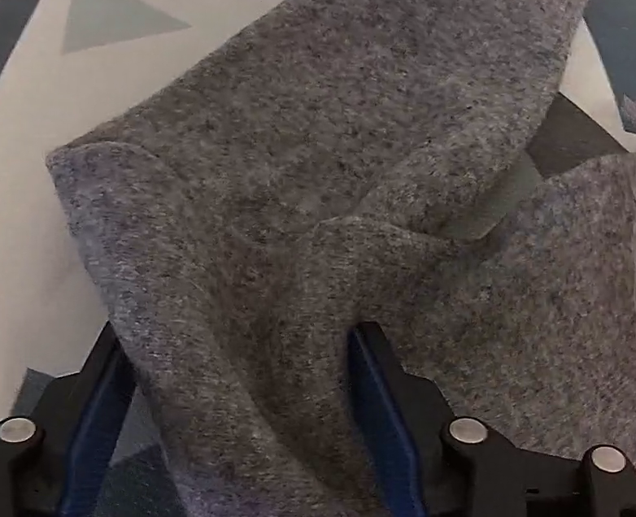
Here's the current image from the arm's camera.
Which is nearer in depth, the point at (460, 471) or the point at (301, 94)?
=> the point at (460, 471)
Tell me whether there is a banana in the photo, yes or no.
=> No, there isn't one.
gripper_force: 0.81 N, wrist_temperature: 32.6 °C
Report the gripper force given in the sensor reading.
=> The gripper force is 0.81 N.
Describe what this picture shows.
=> A crumpled piece of speckled grey fabric lies on a pale surface with grey and dark geometric shapes, with black and blue gripper jaws at the bottom.
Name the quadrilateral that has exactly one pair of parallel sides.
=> A trapezoid (or trapezium).
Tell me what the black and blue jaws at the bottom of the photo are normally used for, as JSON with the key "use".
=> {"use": "gripping and holding objects"}
